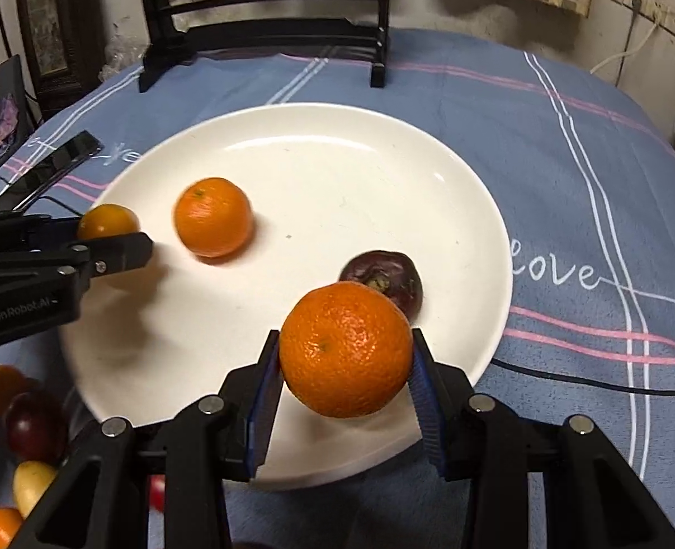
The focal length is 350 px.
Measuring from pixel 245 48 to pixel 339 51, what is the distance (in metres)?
0.144

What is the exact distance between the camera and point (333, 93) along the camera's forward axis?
33.9cm

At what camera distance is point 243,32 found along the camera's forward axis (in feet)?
1.247

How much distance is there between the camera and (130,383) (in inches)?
5.57

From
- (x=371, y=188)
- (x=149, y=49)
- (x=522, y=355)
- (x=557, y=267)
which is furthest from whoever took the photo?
(x=149, y=49)

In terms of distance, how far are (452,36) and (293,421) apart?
0.584m

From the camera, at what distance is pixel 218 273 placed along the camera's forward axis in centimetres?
18.9

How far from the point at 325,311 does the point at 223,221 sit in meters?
0.097

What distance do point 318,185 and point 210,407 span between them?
0.586 ft

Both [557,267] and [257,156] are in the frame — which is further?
[257,156]

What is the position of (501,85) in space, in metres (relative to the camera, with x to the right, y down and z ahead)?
(0.194, -0.220, 0.328)

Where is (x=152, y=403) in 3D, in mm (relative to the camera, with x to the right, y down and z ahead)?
(-87, 62, 138)

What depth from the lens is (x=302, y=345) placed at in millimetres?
99

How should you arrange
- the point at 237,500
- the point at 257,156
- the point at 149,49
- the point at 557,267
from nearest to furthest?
1. the point at 237,500
2. the point at 557,267
3. the point at 257,156
4. the point at 149,49

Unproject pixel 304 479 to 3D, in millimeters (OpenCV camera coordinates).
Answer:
(-12, 71, 103)

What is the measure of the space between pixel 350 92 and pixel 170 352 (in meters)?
0.319

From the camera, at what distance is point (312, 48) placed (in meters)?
0.424

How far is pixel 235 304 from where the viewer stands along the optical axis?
0.583 feet

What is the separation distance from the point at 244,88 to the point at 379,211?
253 mm

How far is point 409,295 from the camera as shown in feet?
0.508

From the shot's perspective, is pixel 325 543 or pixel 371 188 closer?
pixel 325 543

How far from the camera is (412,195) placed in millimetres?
212

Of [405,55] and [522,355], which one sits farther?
[405,55]
